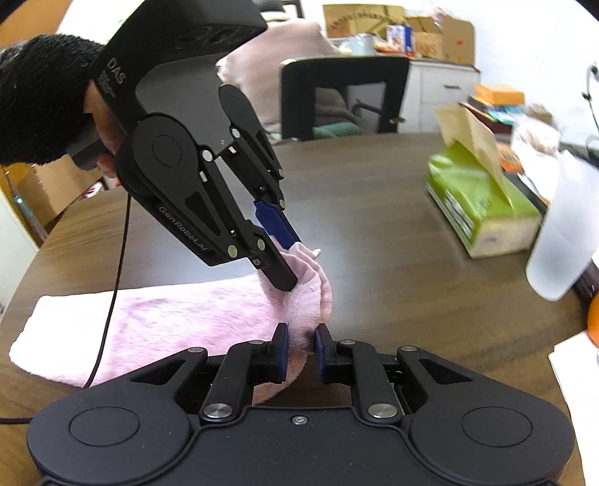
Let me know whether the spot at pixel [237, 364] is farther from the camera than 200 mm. no
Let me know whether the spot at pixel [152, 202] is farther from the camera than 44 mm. yes
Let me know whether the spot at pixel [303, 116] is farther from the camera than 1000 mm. no
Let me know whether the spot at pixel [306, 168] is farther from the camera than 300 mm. yes
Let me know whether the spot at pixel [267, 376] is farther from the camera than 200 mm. no
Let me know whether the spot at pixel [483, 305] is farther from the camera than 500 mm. no
